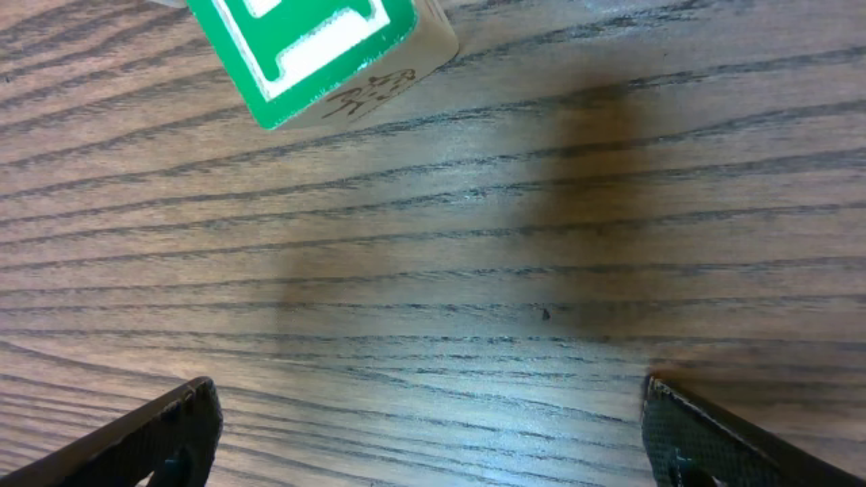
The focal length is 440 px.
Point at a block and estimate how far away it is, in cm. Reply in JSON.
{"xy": [322, 56], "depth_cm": 6.3}
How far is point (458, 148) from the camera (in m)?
0.093
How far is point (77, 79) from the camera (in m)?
0.112
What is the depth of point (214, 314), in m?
0.122
